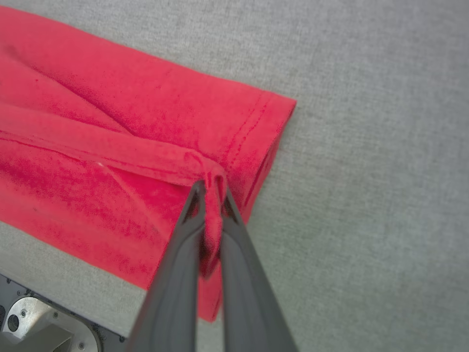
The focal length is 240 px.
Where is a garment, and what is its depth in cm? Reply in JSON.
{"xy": [67, 142], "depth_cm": 14.3}
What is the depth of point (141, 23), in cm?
15.1
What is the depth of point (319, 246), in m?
0.128
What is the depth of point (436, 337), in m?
0.115
